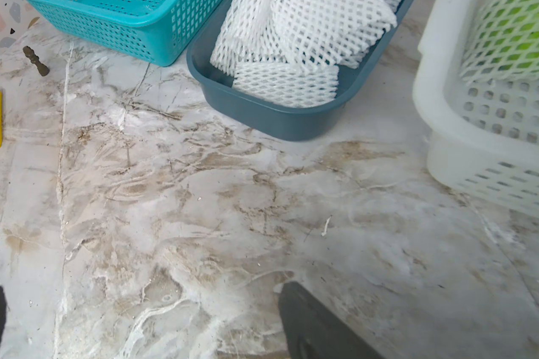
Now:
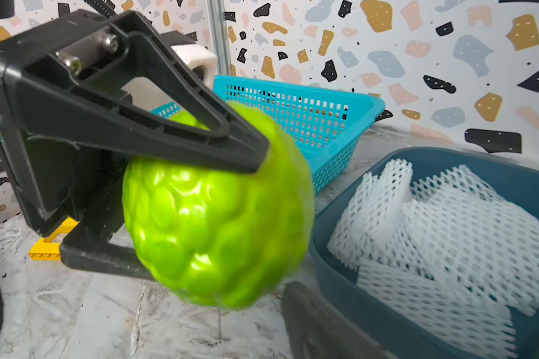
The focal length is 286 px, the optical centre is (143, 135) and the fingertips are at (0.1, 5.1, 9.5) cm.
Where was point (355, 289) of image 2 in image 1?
[228, 91]
